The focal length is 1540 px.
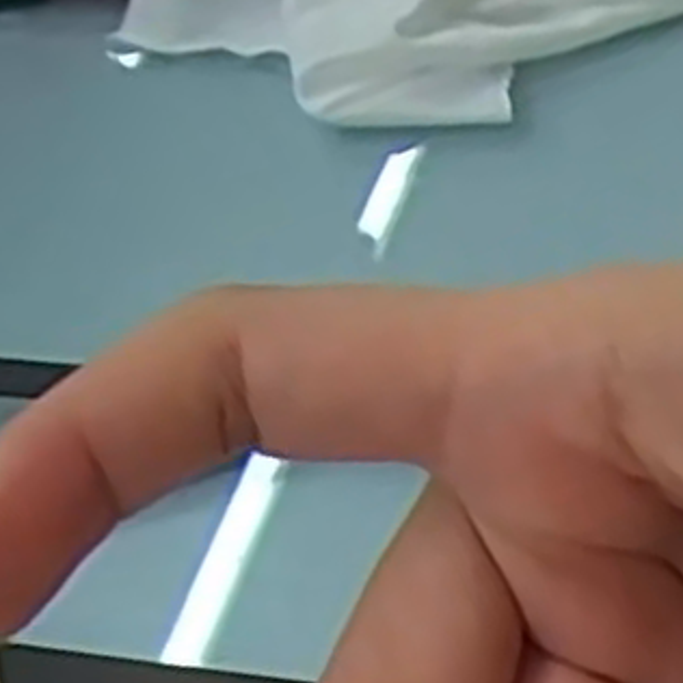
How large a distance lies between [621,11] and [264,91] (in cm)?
9.7

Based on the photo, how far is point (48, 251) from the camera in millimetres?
459

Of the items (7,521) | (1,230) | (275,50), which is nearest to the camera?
(7,521)

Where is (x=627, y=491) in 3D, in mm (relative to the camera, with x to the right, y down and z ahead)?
(32, 17, 168)

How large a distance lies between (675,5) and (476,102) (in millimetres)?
74

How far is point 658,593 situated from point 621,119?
220mm

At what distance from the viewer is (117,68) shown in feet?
1.399

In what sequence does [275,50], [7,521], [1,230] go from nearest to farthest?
[7,521] < [275,50] < [1,230]

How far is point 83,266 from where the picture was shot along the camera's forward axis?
1.515 ft

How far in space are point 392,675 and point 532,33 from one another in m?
0.262

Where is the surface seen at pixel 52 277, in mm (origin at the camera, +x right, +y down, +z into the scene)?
(-83, -18, 463)

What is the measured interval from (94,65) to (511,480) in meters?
0.292

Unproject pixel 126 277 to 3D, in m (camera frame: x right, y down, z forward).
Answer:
(-0.062, -0.018, 0.463)

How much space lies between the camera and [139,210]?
45.2 cm

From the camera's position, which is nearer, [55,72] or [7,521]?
[7,521]

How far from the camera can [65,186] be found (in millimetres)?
449

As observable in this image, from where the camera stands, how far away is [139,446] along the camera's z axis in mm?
169

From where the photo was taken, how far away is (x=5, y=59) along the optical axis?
18.03 inches

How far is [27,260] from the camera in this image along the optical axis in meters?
0.462

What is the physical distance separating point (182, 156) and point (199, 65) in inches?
1.13

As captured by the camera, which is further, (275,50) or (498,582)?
(275,50)

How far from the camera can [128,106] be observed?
434 millimetres

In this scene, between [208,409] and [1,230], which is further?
[1,230]
